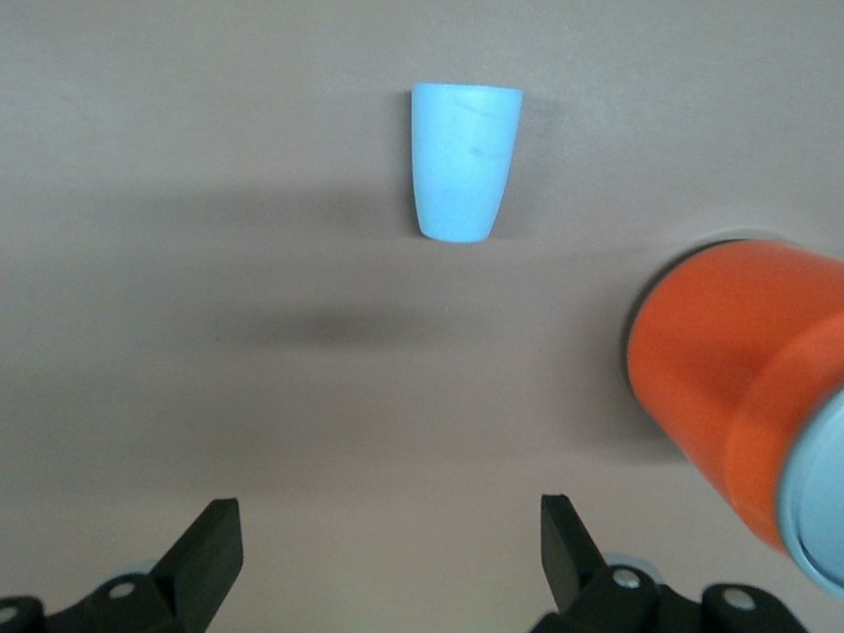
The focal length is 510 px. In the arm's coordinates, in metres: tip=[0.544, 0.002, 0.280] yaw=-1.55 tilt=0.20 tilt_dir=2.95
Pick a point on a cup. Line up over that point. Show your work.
Cup: at (464, 125)
Going straight down, the gripper lands at: (422, 287)
Gap right in the picture ≈ 0.031 m
Gap up in the picture ≈ 0.125 m
Picture right, in the arm's axes = (cos(yaw), sin(yaw)) = (cos(-1.55), sin(-1.55)) = (0.021, -1.000)
Picture up, in the arm's axes = (-sin(yaw), cos(yaw)) = (1.000, 0.021)
Move = gap right × picture right + gap up × picture up = 0.031 × (0.021, -1.000) + 0.125 × (1.000, 0.021) = (0.126, -0.028) m
New position = tip + move = (0.544, 0.002) + (0.126, -0.028) = (0.670, -0.026) m
Length of the move = √(0.126² + (-0.028)²) = 0.129 m
Lined up before moving (within 0.02 m)? 0.129 ≥ 0.02, so no
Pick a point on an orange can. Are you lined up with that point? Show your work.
Orange can: at (736, 336)
Going straight down, the gripper lands at: (422, 287)
Gap right in the picture ≈ 0.198 m
Gap up in the picture ≈ 0.000 m
Picture right, in the arm's axes = (cos(yaw), sin(yaw)) = (cos(-1.55), sin(-1.55)) = (0.021, -1.000)
Picture up, in the arm's axes = (-sin(yaw), cos(yaw)) = (1.000, 0.021)
Move = gap right × picture right + gap up × picture up = 0.198 × (0.021, -1.000) + 0.000 × (1.000, 0.021) = (0.004, -0.198) m
New position = tip + move = (0.544, 0.002) + (0.004, -0.198) = (0.548, -0.196) m
Length of the move = √(0.004² + (-0.198)²) = 0.198 m
Lined up (within 0.02 m)? 0.198 ≥ 0.02, so no
